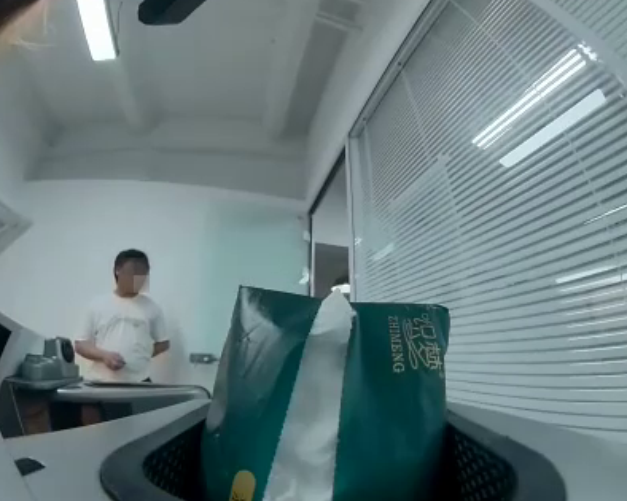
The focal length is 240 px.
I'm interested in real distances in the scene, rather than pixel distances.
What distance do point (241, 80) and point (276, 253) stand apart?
67.27 inches

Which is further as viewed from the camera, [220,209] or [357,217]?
[220,209]

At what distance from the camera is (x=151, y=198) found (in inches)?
73.54

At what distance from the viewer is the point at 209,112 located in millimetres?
2337

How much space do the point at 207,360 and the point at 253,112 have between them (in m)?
2.438

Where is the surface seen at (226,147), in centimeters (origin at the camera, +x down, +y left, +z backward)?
(-109.7, 90.6, -240.2)

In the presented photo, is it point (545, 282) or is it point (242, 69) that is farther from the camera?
point (242, 69)

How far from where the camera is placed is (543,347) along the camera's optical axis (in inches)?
12.20

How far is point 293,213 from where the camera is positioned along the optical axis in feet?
7.084

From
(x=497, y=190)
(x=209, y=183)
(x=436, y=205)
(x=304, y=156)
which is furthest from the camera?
(x=304, y=156)

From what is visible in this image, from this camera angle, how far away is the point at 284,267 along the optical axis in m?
1.986

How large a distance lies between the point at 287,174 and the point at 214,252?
1152 mm

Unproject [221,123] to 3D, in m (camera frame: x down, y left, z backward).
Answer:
(-1.416, 1.003, -2.463)

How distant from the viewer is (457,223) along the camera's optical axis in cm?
58.7

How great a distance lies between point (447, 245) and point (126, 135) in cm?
306.7

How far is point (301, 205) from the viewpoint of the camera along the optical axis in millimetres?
2206

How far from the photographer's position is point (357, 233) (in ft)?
3.811
